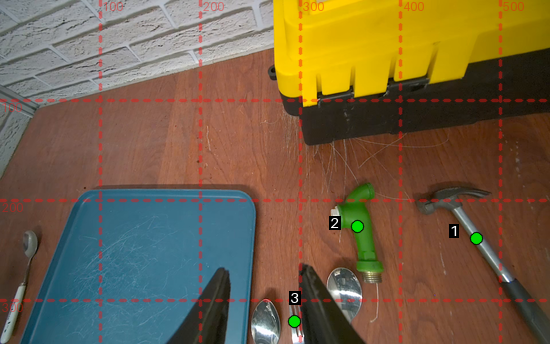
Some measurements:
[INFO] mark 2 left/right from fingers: right 10.3 centimetres
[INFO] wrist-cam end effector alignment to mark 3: right 3.2 centimetres, then down 16.0 centimetres
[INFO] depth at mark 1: 19.9 centimetres
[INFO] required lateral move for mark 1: right
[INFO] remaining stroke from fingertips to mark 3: 6.5 centimetres
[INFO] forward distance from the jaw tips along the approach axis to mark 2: 10.8 centimetres
